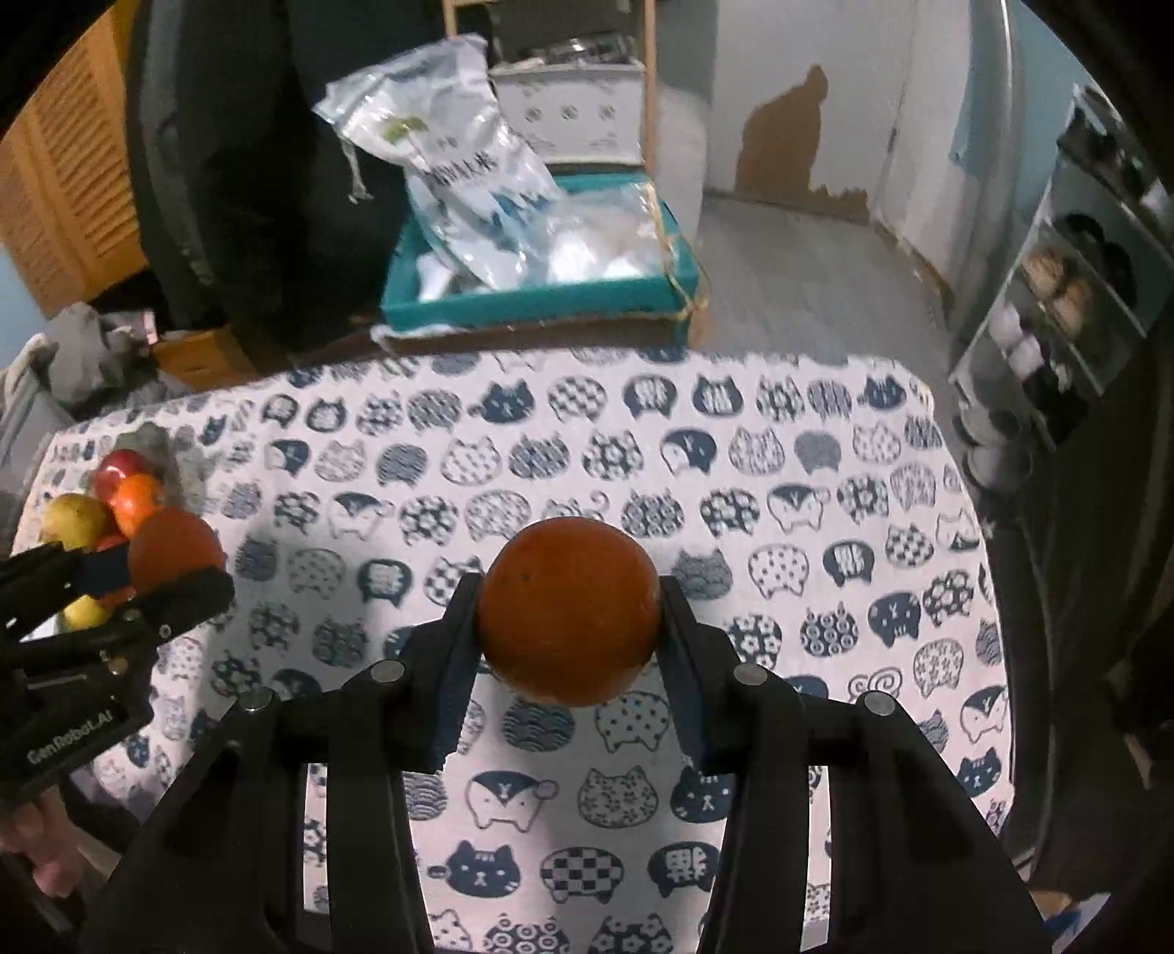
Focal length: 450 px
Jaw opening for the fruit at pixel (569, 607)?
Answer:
approx. 40 millimeters
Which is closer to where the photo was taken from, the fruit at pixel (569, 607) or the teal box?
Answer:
the fruit
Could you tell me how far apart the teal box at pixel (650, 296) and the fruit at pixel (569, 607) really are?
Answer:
approx. 432 millimeters
